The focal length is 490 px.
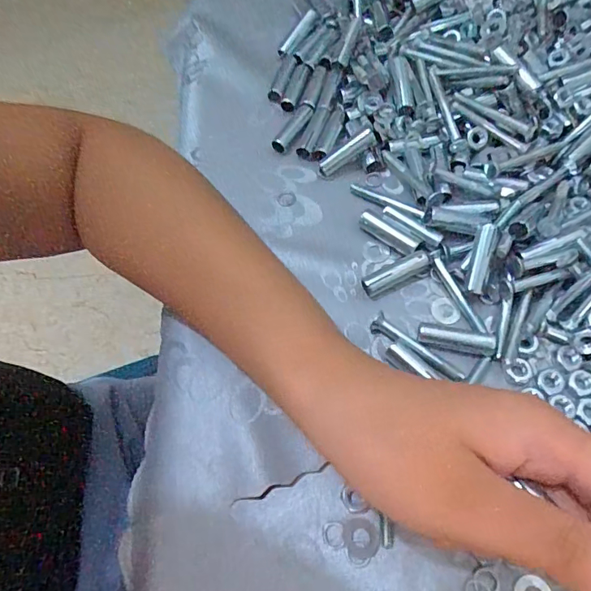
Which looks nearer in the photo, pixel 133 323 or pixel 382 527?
pixel 382 527

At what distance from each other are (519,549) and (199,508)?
0.15 metres

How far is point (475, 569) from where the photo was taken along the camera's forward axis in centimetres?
21.6

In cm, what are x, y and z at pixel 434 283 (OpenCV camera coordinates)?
(8.1, -0.7, 28.4)

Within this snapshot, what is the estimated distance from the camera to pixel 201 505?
0.777ft

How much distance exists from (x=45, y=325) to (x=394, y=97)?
1070 mm

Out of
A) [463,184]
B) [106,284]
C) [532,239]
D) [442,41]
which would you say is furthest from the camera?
[106,284]

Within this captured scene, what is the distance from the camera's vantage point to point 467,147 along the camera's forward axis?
311 millimetres

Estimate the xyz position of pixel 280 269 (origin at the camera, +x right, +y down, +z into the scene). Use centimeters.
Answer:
(-0.7, -1.2, 23.2)

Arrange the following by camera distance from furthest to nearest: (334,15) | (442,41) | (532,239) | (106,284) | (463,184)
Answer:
(106,284), (334,15), (442,41), (463,184), (532,239)

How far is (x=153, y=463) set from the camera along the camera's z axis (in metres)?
0.26

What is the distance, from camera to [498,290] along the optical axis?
26.8 centimetres

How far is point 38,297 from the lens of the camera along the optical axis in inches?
44.41

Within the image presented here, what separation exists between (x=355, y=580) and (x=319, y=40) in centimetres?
35.8

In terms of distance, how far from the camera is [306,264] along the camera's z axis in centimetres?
29.4

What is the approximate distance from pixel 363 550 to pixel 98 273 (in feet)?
3.28

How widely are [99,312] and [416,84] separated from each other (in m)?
0.98

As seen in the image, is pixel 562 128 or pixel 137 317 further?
pixel 137 317

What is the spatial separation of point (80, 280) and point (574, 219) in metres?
1.04

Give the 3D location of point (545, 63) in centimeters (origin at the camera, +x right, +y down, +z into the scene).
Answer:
(16.7, -15.5, 32.6)

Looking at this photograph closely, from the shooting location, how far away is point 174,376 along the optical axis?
0.27m

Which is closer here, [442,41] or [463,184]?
[463,184]

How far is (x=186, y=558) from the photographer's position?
9.05 inches
